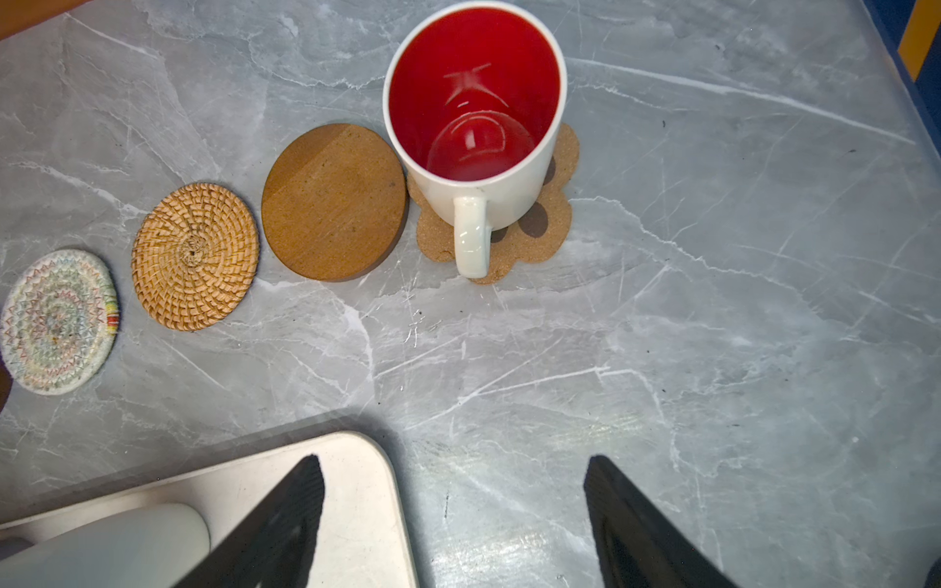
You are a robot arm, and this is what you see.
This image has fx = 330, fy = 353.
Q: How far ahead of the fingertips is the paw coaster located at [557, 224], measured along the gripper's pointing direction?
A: Around 15.0 centimetres
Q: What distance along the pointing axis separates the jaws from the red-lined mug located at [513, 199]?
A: Around 10.8 centimetres
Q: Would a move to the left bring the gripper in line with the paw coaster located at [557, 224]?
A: No
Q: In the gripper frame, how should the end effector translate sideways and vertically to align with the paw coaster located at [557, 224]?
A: Right: 6.8 centimetres, up: 2.3 centimetres
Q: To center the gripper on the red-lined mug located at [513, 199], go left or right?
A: Right
